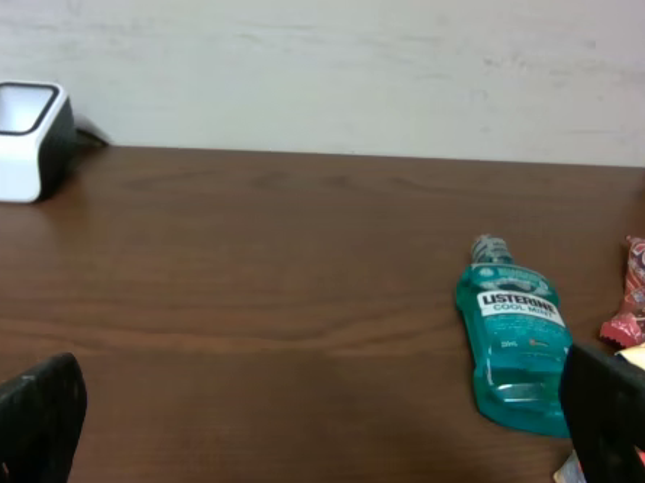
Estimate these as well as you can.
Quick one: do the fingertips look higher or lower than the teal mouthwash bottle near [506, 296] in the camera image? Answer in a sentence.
The fingertips are lower in the camera image.
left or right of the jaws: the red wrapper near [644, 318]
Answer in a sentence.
To grasp the red wrapper near [644, 318], the jaws have to slide right.
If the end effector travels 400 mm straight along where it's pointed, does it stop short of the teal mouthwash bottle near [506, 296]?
nope
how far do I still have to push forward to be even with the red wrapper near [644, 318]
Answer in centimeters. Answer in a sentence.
To be level with the red wrapper near [644, 318], the gripper must still advance 21.3 cm.
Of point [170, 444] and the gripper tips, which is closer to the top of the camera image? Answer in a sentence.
The gripper tips are nearer the top of the camera image than point [170, 444].
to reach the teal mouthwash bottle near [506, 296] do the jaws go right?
yep
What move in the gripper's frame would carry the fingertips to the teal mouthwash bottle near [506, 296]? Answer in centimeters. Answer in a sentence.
You'd move 13.8 cm to the right, 11.9 cm down and 21.4 cm forward.
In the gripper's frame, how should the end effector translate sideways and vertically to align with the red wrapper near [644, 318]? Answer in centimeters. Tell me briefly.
It's 24.3 cm to the right and 13.7 cm down.
